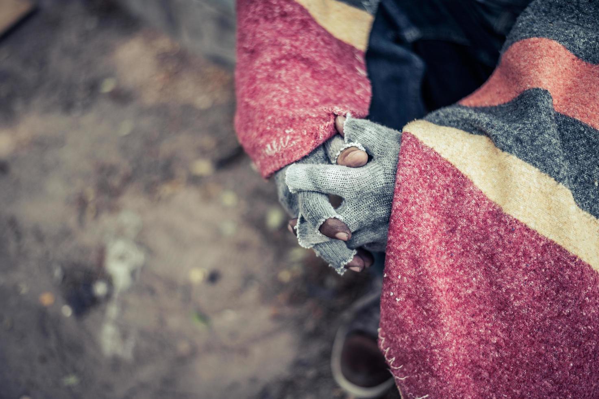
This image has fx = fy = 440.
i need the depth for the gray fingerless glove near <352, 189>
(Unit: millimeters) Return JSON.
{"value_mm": 401}
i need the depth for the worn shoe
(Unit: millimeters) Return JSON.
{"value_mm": 700}
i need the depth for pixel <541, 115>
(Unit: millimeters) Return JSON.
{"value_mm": 378}
